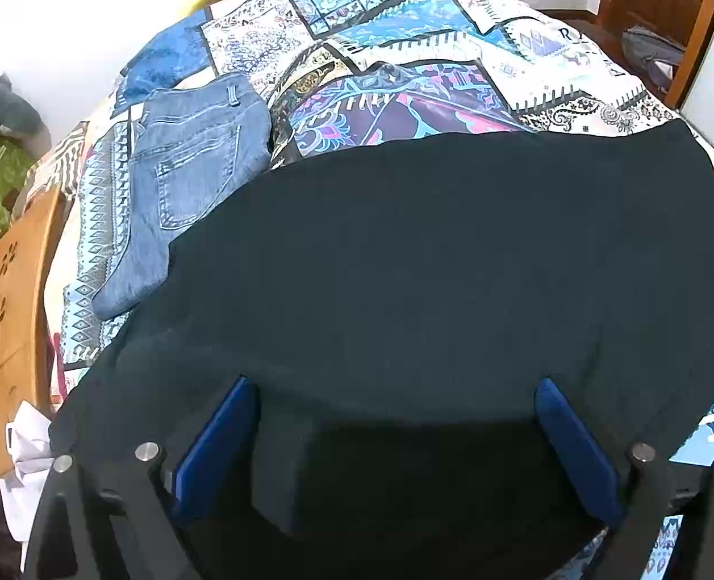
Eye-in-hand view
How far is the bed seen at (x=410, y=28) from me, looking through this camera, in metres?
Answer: 0.285 metres.
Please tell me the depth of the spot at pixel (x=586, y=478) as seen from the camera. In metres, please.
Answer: 0.066 metres.
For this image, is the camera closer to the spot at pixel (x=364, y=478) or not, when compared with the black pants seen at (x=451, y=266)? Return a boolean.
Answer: True
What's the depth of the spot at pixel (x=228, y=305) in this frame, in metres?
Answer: 0.156 metres.
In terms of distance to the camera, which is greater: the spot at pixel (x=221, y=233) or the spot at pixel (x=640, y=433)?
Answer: The spot at pixel (x=221, y=233).
